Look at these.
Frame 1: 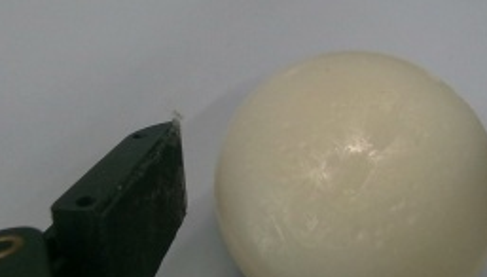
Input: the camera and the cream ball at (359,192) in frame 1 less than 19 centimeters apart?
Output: yes
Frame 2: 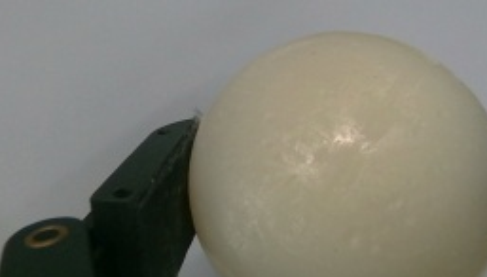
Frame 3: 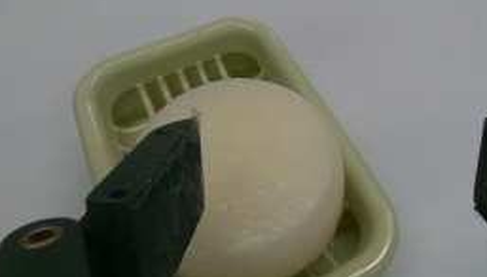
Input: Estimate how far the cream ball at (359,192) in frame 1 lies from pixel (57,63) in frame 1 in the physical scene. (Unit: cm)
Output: Close to 11.8 centimeters.
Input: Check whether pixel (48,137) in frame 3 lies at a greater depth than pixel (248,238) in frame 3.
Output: yes
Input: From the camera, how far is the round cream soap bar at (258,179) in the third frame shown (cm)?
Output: 13.0 centimeters, roughly.
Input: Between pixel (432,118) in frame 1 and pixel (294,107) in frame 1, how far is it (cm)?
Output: They're about 3.2 centimeters apart.
